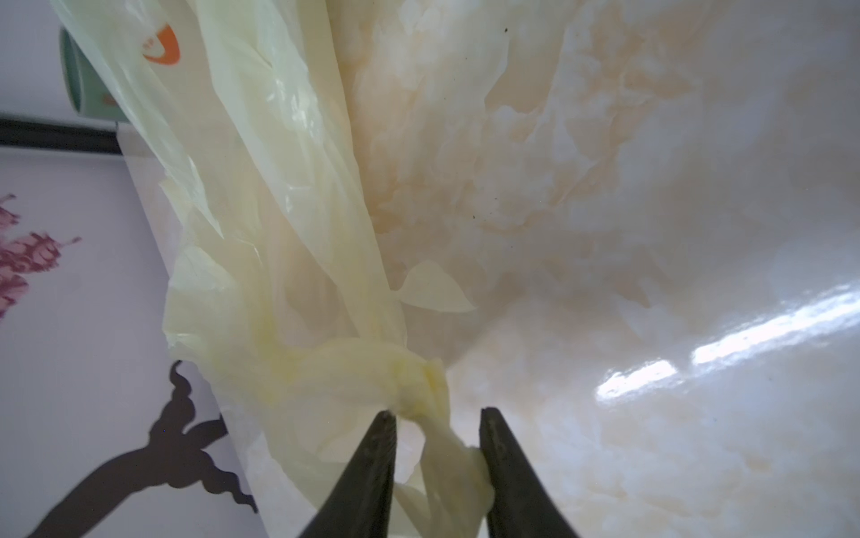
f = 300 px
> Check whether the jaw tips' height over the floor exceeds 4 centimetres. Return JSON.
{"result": true}
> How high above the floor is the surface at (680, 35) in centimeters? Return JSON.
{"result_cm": 0.0}
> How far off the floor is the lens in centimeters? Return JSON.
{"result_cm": 14.9}
